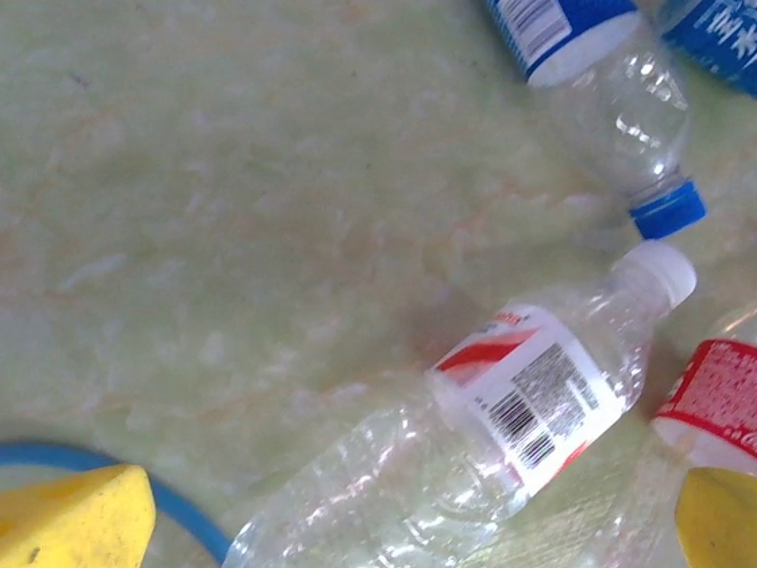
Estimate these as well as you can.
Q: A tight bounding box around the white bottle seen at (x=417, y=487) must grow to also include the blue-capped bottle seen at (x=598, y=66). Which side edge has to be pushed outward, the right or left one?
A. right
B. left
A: A
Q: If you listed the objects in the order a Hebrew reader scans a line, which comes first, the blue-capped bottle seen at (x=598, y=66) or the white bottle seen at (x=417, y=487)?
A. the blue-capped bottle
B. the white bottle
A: A
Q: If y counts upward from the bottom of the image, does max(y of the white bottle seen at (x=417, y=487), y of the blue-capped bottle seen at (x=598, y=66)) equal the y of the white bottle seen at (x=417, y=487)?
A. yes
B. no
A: B
